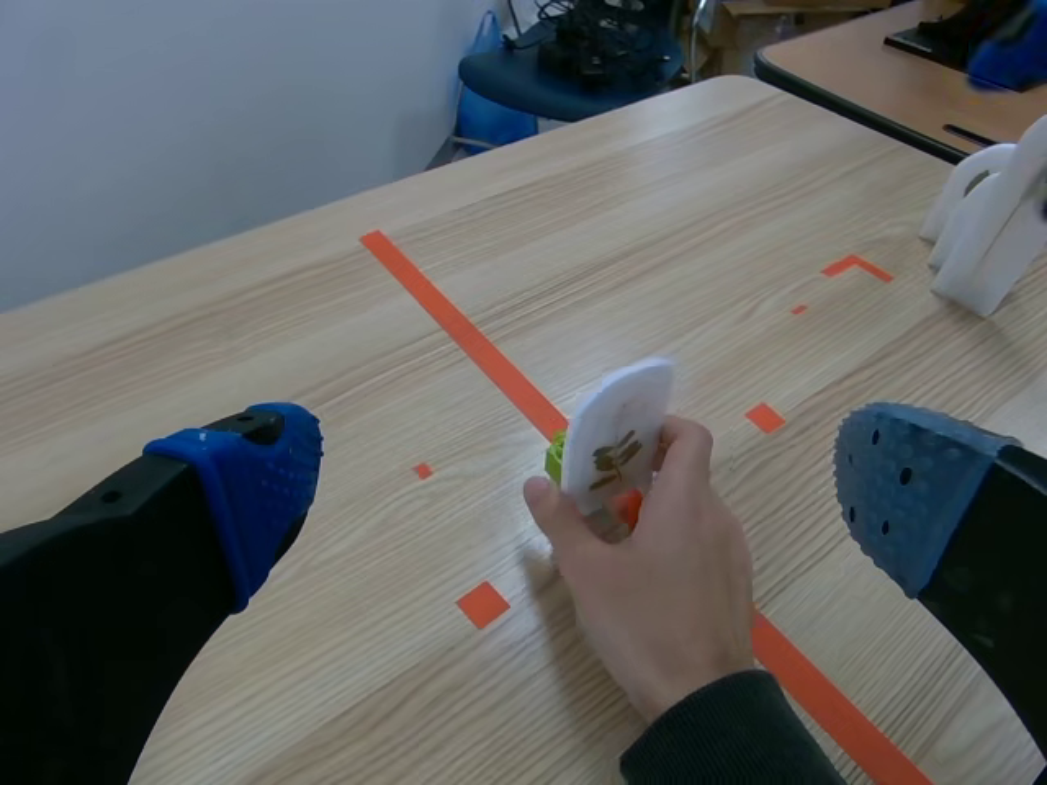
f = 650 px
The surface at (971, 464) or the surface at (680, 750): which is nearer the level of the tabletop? The surface at (680, 750) is lower.
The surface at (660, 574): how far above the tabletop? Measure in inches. It's 3.0 inches up.
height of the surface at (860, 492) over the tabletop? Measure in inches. It's 8.5 inches up.
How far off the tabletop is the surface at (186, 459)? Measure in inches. Its height is 9.2 inches.
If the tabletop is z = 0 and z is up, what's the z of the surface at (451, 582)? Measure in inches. Its height is 0.0 inches.
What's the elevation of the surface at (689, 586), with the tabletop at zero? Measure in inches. It's 3.0 inches up.
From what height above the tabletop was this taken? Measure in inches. It's 12.0 inches up.
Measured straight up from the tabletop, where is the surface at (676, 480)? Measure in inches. Its height is 3.2 inches.
